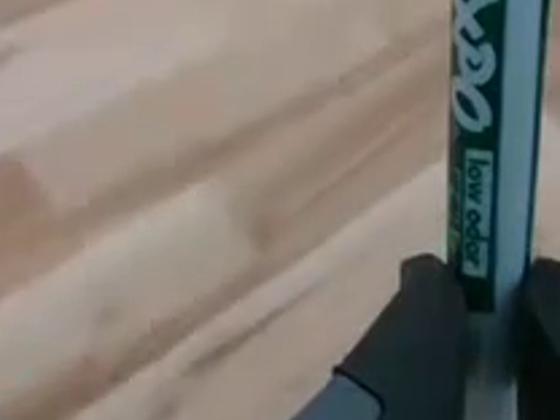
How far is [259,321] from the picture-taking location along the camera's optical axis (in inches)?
12.20

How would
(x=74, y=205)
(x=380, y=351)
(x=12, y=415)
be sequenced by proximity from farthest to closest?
(x=74, y=205)
(x=12, y=415)
(x=380, y=351)

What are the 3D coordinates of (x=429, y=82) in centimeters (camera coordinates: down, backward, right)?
(-5.5, -36.6, 6.4)

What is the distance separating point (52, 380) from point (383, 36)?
0.190 meters

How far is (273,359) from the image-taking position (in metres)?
0.306

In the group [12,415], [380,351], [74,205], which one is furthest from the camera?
[74,205]

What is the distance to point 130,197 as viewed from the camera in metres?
0.318

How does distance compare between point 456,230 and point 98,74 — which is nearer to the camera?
point 456,230

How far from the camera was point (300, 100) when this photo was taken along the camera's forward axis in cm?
34.9

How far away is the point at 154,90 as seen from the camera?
33.8 cm

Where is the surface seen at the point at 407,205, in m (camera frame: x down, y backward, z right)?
(-0.002, -0.340, 0.051)

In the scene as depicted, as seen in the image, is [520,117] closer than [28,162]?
Yes

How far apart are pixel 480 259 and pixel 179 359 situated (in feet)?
0.699

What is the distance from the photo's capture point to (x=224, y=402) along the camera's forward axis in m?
0.297

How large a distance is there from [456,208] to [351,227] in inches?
9.22

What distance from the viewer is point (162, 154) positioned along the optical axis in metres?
0.327

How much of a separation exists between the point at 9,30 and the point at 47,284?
0.099 metres

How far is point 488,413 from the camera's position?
0.334ft

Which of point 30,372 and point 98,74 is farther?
point 98,74

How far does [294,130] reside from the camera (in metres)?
0.343

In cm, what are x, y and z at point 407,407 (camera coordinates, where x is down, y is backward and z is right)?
(1.5, -6.8, 1.0)

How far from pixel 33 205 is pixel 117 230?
2.8 cm
